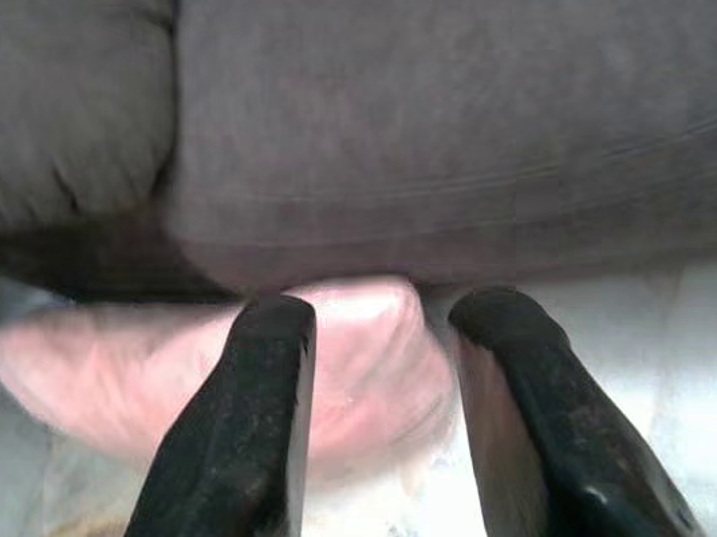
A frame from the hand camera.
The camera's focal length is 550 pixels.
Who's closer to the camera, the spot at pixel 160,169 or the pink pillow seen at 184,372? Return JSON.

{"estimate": "spot at pixel 160,169"}

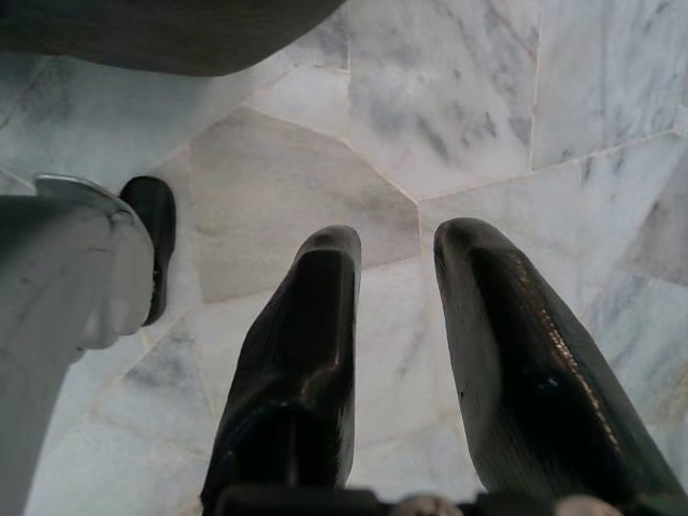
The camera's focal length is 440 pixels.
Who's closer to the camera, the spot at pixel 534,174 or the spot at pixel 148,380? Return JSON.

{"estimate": "spot at pixel 148,380"}

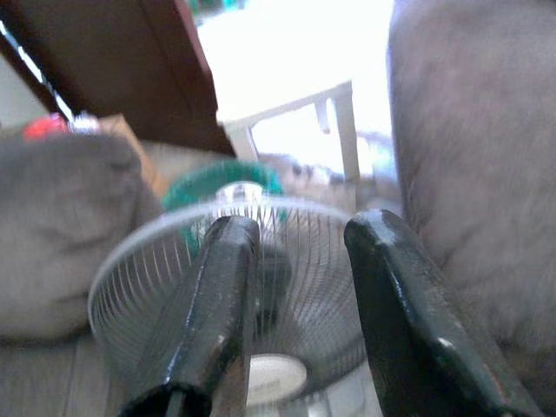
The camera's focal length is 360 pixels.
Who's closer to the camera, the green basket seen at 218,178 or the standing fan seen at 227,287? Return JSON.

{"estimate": "standing fan"}

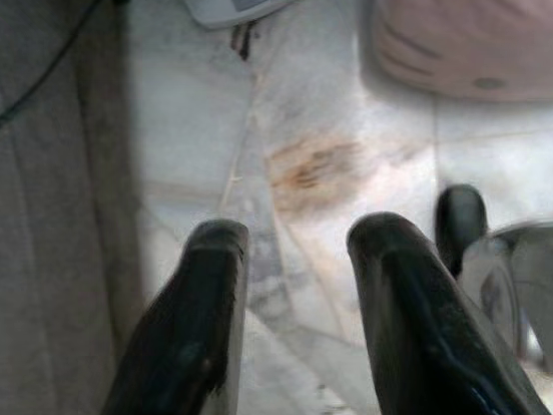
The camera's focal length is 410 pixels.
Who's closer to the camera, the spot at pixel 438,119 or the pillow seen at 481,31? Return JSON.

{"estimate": "pillow seen at 481,31"}

